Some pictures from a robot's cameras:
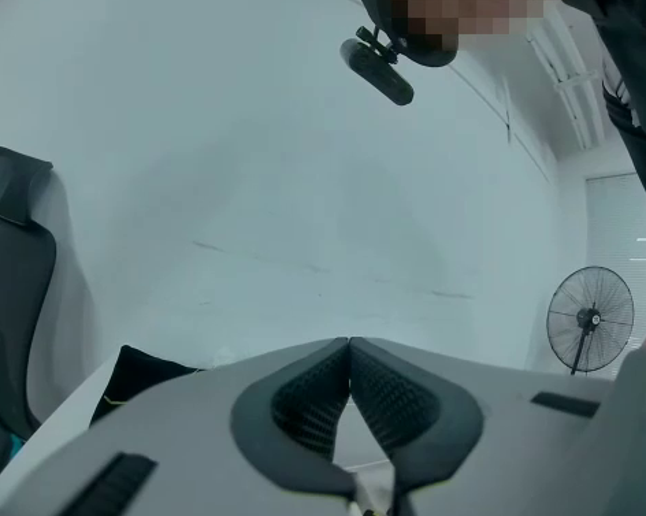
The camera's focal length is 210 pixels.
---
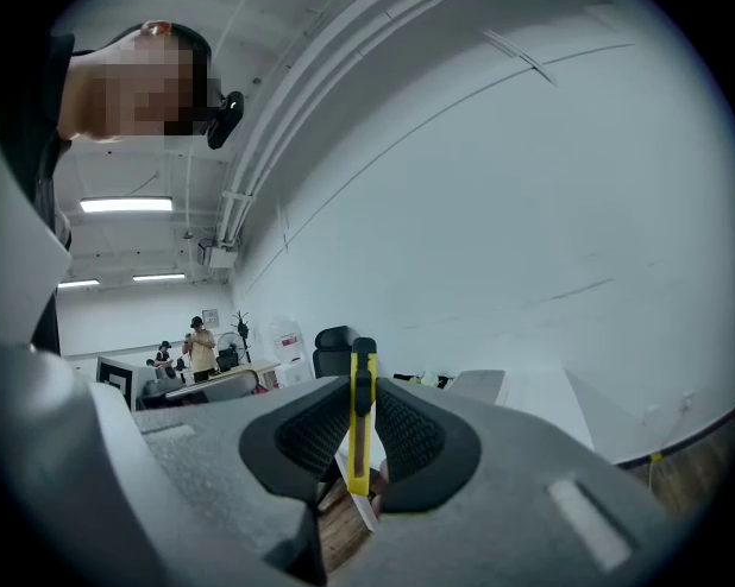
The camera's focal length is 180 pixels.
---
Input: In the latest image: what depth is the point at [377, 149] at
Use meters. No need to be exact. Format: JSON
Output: {"value_m": 1.00}
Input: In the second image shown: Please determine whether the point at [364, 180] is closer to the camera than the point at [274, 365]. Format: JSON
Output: {"value": true}
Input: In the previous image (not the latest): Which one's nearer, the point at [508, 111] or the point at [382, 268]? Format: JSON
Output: {"value": "point at [382, 268]"}
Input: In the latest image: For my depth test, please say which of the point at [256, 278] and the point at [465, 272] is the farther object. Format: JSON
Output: {"value": "point at [256, 278]"}
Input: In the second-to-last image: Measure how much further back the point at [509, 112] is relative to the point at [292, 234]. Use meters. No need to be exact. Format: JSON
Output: {"value_m": 0.32}
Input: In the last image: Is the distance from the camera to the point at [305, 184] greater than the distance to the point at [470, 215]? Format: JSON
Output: {"value": true}
